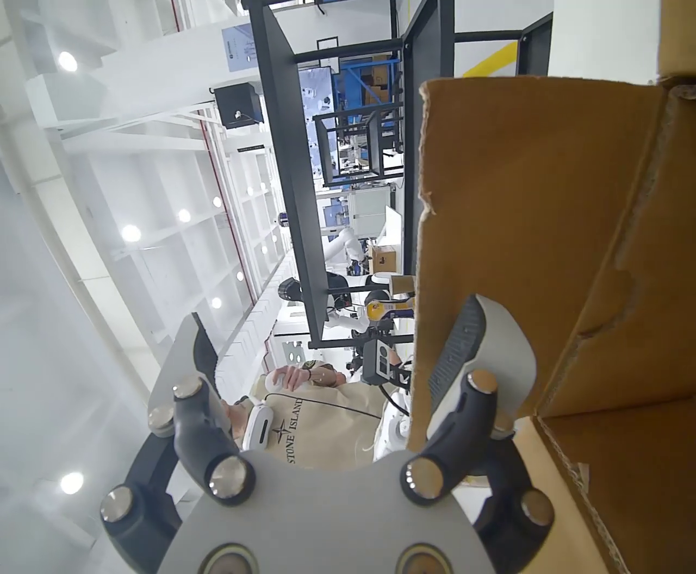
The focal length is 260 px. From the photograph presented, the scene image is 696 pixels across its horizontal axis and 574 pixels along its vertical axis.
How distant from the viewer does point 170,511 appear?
0.214 ft

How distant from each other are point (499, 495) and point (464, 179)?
0.359 ft

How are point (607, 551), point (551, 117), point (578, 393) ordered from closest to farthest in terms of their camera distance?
point (551, 117) → point (607, 551) → point (578, 393)

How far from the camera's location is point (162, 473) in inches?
2.78

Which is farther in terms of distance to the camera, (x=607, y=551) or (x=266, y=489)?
(x=607, y=551)

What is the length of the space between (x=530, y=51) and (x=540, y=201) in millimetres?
958

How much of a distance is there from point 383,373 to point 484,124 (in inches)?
13.65

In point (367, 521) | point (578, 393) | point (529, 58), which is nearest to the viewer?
point (367, 521)

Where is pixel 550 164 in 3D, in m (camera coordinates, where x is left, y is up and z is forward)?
(-0.087, 0.052, 0.109)

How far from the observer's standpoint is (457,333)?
96 millimetres

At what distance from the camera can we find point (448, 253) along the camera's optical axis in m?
0.122

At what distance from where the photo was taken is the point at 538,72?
0.676 metres

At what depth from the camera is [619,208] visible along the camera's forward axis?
11.7cm

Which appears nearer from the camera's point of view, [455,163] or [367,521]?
[367,521]

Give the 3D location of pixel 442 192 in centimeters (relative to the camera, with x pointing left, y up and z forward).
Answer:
(-4.1, 3.9, 11.0)

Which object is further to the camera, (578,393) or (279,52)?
(279,52)

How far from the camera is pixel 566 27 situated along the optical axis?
11.84 inches

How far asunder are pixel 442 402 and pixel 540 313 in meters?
0.107

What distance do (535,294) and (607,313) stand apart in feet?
0.183

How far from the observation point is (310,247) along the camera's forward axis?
26.54 inches

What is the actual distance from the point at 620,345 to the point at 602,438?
3.26 inches

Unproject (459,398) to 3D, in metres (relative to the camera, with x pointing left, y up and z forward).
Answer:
(-0.031, -0.031, 0.072)

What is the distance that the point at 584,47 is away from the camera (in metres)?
0.281
